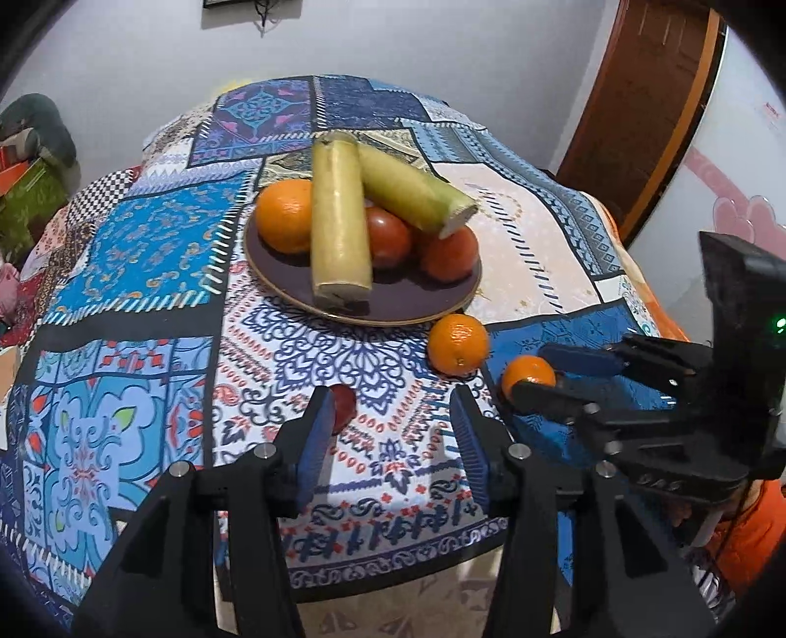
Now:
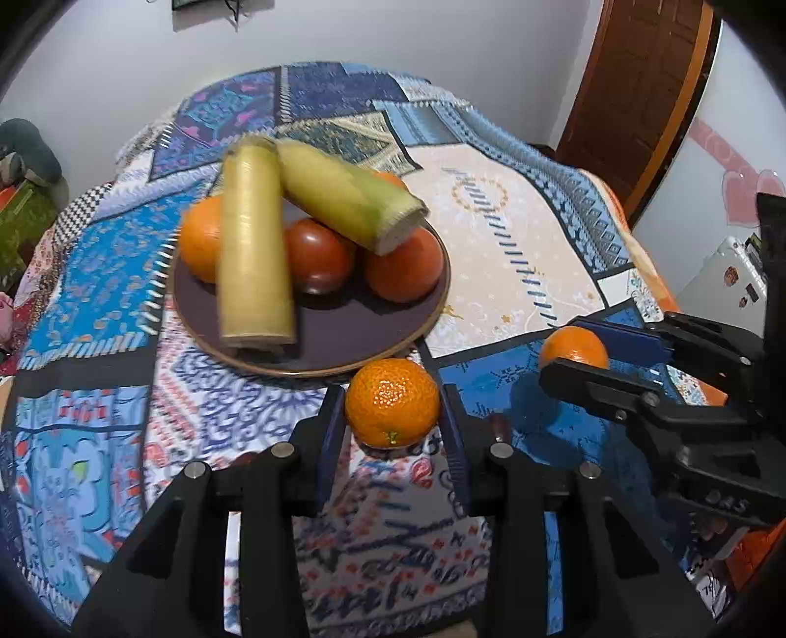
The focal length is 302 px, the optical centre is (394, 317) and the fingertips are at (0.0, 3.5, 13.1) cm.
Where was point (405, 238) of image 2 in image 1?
[457, 229]
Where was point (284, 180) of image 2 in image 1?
[359, 172]
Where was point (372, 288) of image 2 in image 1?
[423, 269]
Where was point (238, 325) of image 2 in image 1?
[333, 274]
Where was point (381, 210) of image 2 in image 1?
[448, 202]
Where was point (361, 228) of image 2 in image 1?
[429, 216]
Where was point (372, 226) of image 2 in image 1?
[440, 215]
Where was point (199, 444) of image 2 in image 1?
[274, 385]
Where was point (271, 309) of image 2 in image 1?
[360, 266]
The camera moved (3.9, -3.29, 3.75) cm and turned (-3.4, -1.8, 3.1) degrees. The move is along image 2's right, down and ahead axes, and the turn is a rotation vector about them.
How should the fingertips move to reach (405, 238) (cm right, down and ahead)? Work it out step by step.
Match in image 1: (457, 229)
Lens distortion: small
Corrected for the turn = (457, 229) rotated by (3.4, 1.8, -3.1) degrees = (463, 205)
Disparity in x = 463 - 405 = 58 px
Pixels from centre = 463 - 394 = 69 px
Depth = (focal length * move right - pixels from centre * move ahead) / disparity = (302 * 3.9 - 69 * 3.75) / 58 = (1177.8 - 258.75) / 58 = 919.05 / 58 = 15.8 cm
Right of the camera = (x - centre x) * depth / focal length = (405 - 394) * 15.8 / 302 = 0.6 cm
Down from the camera = (y - centre y) * depth / focal length = (238 - 317) * 15.8 / 302 = -4.1 cm
Offset = (right, down, depth) - fingertips = (0.6, -4.1, 15.8) - (0.0, 3.5, 13.1) = (0.6, -7.6, 2.7) cm
Would closing now pinch that exact spot? no
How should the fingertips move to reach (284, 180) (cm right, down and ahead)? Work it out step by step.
Match in image 1: (359, 172)
Lens distortion: too large to triangulate
Estimated depth ~ 15.0 cm
Right of the camera ~ -6.2 cm
Down from the camera ~ -7.7 cm
Offset = (right, down, depth) - fingertips = (-6.2, -7.7, 15.0) - (0.0, 3.5, 13.1) = (-6.2, -11.2, 1.9) cm
Would closing now pinch that exact spot? no
